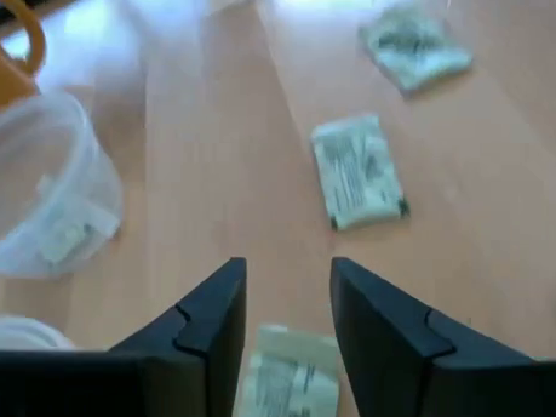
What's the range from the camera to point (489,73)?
Point (489,73) lies at roughly 190 millimeters from the camera.
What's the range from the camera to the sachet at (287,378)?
The sachet at (287,378) lies at roughly 146 millimeters from the camera.
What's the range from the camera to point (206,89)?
Point (206,89) lies at roughly 246 millimeters from the camera.
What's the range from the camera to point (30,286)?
Point (30,286) lies at roughly 207 millimeters from the camera.
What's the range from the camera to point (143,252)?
Point (143,252) lies at roughly 195 millimeters from the camera.
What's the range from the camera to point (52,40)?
Point (52,40) lies at roughly 354 millimeters from the camera.
